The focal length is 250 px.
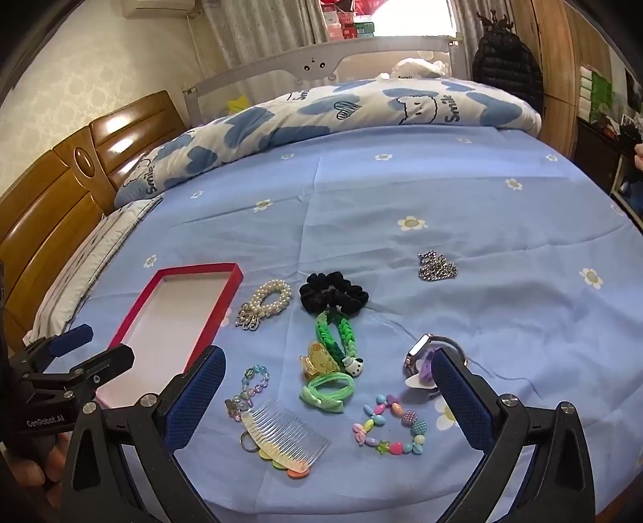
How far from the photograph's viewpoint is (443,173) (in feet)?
1.627

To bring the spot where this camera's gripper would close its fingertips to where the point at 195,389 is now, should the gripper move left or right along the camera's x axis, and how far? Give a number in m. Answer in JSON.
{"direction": "left", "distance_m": 0.052}

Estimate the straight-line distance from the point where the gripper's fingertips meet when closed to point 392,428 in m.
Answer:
0.133

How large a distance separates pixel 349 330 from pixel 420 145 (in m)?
0.638

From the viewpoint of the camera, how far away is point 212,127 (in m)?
0.841

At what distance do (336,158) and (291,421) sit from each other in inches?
25.68

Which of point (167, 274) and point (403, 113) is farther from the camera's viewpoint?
point (403, 113)

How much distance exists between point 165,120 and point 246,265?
5.401 ft

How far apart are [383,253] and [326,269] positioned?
0.088m

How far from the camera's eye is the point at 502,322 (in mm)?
233

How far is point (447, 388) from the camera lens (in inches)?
3.55

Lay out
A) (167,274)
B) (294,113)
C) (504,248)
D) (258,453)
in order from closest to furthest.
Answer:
1. (258,453)
2. (504,248)
3. (167,274)
4. (294,113)

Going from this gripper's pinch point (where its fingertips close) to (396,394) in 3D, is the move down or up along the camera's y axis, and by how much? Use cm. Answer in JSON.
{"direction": "down", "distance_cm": 7.8}

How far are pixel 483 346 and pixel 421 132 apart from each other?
75.7cm

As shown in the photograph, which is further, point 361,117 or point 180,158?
point 180,158

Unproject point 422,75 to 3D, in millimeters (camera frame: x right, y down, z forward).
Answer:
(593, -1245, 1071)

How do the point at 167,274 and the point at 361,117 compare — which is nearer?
the point at 167,274

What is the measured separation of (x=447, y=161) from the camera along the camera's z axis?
539 millimetres

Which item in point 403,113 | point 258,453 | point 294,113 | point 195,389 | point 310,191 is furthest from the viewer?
point 294,113

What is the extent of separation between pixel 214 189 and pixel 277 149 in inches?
11.36

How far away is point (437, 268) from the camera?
1.047 ft

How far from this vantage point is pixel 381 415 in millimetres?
202

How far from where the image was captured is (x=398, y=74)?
1.142m

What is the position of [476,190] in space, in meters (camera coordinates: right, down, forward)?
(0.312, -0.180, 0.429)

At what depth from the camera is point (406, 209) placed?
0.423 m

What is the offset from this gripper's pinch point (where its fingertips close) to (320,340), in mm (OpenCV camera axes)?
(-8, 33, 136)

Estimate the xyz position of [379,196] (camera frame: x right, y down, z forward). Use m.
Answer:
(0.105, -0.157, 0.467)
